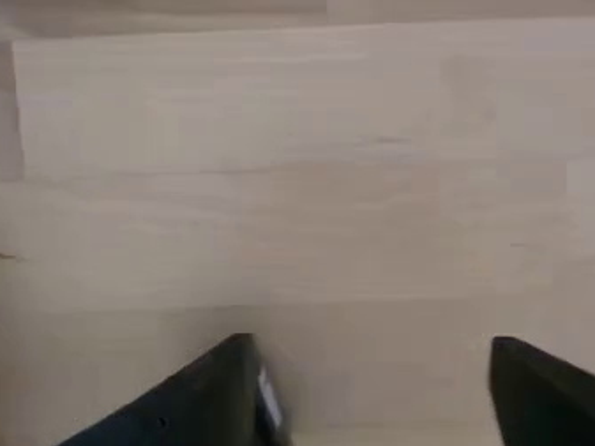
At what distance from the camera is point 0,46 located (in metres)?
0.193

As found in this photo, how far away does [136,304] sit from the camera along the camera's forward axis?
201 mm

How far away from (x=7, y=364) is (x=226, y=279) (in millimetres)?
85

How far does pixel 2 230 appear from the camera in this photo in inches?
7.79

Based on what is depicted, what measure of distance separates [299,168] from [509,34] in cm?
8.3

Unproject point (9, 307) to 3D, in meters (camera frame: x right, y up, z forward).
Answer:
(-0.101, -0.030, 0.200)

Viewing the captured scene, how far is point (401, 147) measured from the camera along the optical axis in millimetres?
198

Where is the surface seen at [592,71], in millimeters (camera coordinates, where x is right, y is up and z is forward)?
(100, 52, 196)

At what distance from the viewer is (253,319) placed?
20.2 centimetres

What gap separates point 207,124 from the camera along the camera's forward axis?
196 mm

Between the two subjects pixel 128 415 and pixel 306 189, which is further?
pixel 306 189

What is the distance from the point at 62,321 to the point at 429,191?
13.7 cm

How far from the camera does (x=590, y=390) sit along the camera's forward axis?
78 millimetres

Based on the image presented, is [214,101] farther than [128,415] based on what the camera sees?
Yes

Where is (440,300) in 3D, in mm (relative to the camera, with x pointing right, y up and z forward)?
(51, -28, 202)

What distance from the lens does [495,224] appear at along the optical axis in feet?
0.657

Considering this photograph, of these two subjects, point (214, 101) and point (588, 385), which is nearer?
point (588, 385)

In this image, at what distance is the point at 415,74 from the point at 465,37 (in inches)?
0.80

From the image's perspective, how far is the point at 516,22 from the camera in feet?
0.638

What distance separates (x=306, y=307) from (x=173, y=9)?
11.0cm
